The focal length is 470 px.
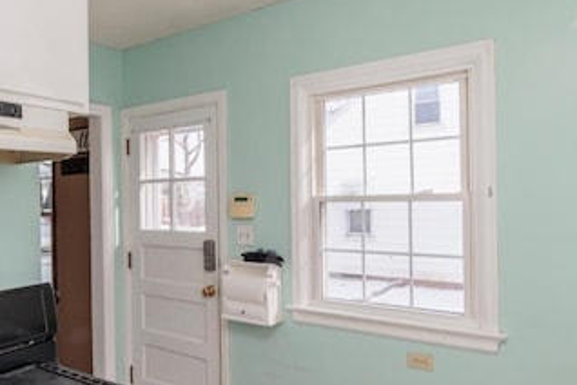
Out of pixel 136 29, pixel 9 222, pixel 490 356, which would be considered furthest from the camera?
pixel 136 29

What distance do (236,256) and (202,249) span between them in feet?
0.88

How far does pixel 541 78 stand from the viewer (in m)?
1.90

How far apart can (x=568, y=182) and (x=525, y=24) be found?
647 mm

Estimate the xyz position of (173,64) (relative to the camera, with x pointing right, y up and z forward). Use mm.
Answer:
(-732, 800, 3003)

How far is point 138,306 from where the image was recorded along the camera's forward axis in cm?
316

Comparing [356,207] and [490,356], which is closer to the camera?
[490,356]

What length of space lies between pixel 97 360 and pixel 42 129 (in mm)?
2328

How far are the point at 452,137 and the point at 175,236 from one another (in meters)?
1.76

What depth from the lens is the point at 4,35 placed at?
127cm

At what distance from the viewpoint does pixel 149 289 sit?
3.10 metres

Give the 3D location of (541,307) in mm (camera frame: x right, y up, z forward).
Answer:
(996, -460, 1890)

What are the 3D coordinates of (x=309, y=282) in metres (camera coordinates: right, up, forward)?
(0.11, -0.48, 2.50)

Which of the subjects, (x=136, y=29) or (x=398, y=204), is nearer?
(x=398, y=204)

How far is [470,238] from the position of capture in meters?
2.08

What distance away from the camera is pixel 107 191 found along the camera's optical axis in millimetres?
3144

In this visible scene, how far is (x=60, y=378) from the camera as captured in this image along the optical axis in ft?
4.72

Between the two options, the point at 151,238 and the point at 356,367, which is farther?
the point at 151,238

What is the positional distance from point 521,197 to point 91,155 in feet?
8.53

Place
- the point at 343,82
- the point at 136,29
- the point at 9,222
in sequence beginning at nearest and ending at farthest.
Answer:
1. the point at 9,222
2. the point at 343,82
3. the point at 136,29

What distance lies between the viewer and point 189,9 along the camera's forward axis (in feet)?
8.69

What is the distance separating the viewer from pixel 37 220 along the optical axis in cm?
169

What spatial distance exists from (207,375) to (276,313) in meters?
0.71
